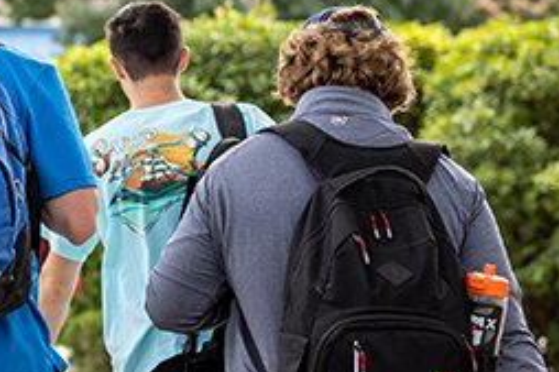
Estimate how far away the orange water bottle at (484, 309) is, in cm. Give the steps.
Endpoints: (485, 265), (493, 354)
Real size ~ 16.1 cm
Apparent size = sqrt((493 - 485)**2 + (354 - 265)**2) = 89 px
Focal length ~ 2310 px
Distance from the camera = focal length * real size / apparent size = 2310 * 16.1 / 89 = 417.9 cm
